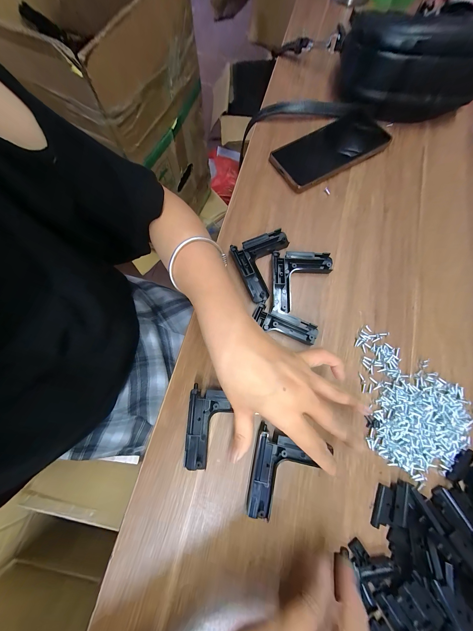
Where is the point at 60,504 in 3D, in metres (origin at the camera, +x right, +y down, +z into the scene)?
(-0.409, 0.438, 0.480)

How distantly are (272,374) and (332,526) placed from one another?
168 millimetres

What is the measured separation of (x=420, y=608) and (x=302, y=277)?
1.020ft

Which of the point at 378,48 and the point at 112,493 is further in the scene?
the point at 112,493

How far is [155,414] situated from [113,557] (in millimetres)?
187

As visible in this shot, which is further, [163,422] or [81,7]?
[81,7]

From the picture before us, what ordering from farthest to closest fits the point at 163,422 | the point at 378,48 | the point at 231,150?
the point at 231,150 > the point at 378,48 > the point at 163,422

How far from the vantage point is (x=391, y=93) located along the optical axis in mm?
273

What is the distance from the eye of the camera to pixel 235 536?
0.626 feet

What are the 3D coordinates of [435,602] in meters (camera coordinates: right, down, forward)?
(0.165, 0.238, 0.171)

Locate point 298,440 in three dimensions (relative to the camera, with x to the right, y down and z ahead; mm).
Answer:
(48, 97, 160)

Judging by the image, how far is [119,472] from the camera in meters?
0.55

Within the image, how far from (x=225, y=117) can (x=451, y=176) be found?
0.97m

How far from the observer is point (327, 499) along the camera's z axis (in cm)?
19.9

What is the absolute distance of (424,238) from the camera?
26.8 centimetres

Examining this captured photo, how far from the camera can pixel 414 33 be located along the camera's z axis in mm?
242

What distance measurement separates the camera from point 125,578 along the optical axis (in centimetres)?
18.5

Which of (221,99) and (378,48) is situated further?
(221,99)

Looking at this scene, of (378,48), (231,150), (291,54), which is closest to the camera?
(378,48)

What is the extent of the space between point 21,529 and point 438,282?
979 mm

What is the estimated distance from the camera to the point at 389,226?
281mm

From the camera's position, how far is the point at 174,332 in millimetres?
376

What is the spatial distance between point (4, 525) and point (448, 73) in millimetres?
1097
